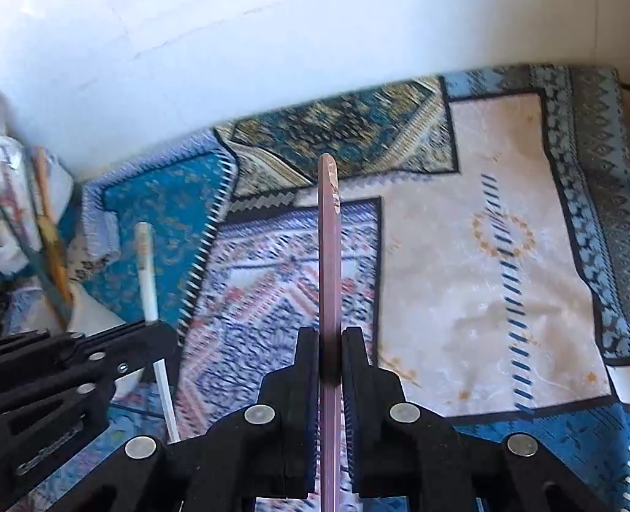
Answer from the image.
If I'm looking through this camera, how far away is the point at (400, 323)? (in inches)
10.6
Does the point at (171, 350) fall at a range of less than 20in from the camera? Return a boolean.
True
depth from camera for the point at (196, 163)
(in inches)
17.2
